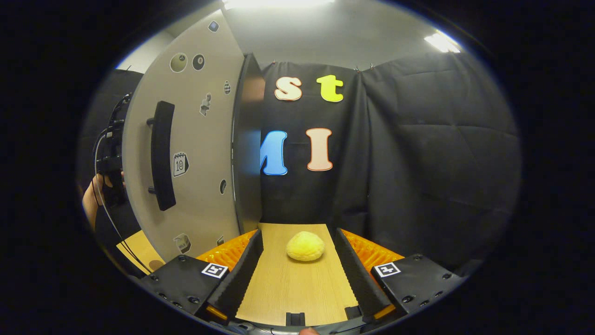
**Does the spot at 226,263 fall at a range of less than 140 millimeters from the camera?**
yes

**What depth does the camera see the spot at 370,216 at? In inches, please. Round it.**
about 36 inches

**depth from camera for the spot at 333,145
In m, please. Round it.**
about 0.96 meters

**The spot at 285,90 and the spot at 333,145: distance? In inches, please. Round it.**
about 22 inches

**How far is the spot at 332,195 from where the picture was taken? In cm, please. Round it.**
about 96 centimeters

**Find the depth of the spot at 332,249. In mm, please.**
about 609 millimeters

